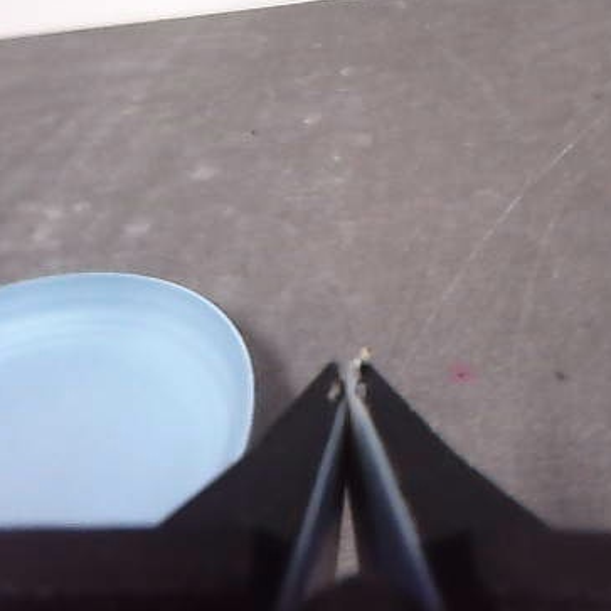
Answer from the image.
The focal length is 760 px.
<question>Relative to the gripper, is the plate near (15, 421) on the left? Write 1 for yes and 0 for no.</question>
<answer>1</answer>
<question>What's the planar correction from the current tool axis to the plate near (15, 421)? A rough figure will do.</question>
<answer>14 cm left, 11 cm down</answer>
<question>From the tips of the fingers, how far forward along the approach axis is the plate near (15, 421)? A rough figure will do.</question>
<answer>About 15 cm</answer>
